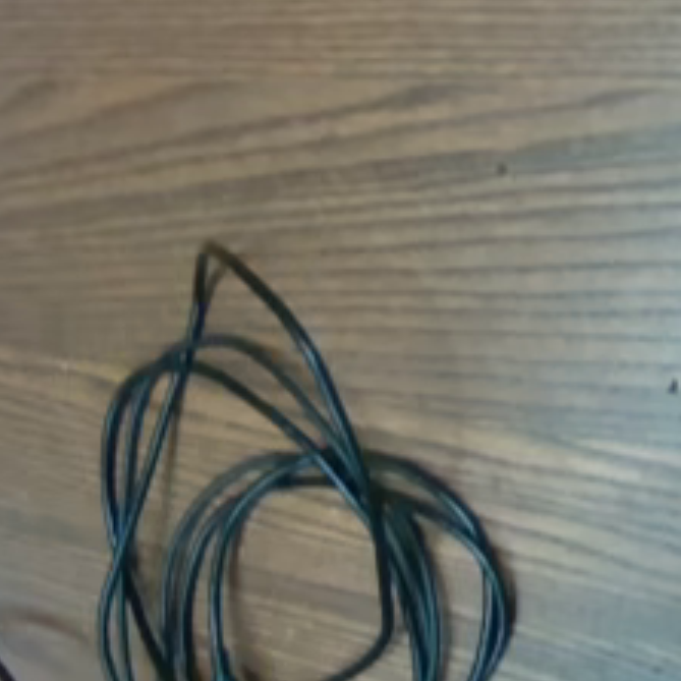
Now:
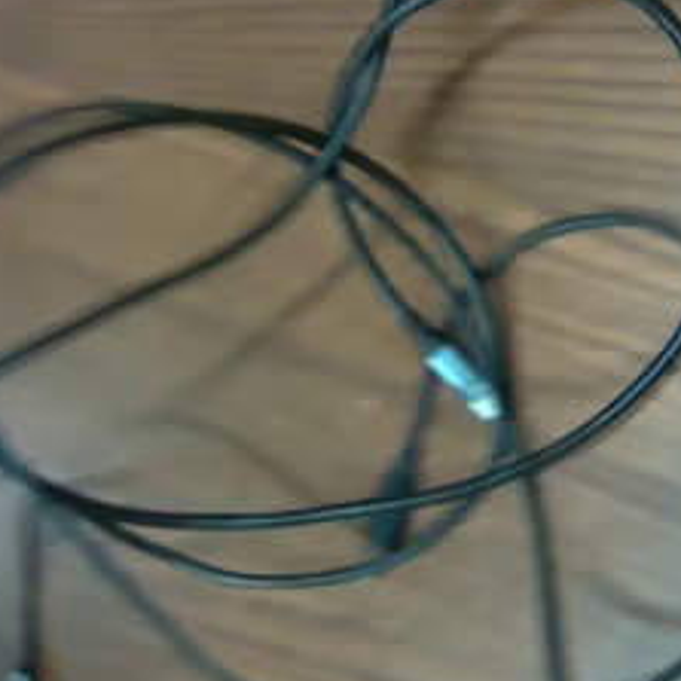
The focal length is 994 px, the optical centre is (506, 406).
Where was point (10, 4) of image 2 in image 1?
out of view
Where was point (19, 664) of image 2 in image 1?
out of view
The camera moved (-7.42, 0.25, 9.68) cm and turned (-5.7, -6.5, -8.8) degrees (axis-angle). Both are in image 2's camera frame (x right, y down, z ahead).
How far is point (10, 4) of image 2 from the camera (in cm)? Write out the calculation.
Same point in image 1: out of view, so can't triangulate
Estimated depth: about 42.8 cm
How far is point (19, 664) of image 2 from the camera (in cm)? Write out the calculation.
Same point in image 1: out of view, so can't triangulate
Estimated depth: about 47.6 cm
